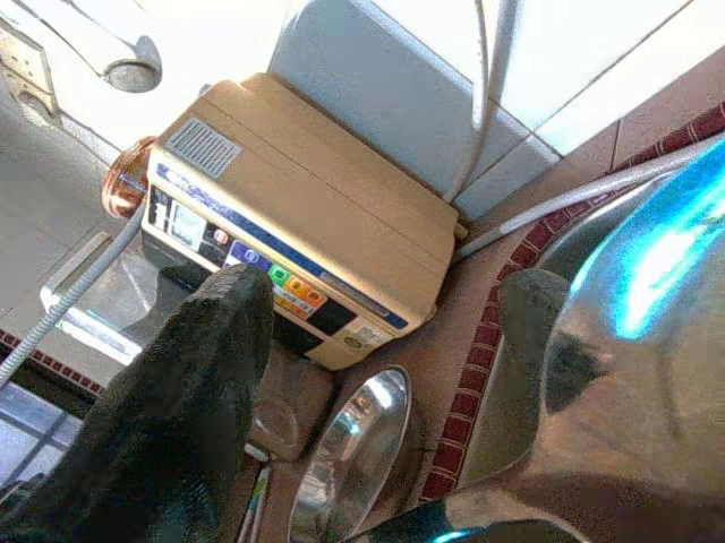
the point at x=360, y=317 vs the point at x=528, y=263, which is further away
For the point at x=360, y=317 versus the point at x=528, y=263, the deeper object is the point at x=360, y=317.
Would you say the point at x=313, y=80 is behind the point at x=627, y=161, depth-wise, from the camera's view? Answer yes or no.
Yes.
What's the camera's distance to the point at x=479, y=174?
The point at x=479, y=174 is at a depth of 446 mm.
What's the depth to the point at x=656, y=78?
Along the camera's viewing axis, the point at x=656, y=78 is 316 mm out.
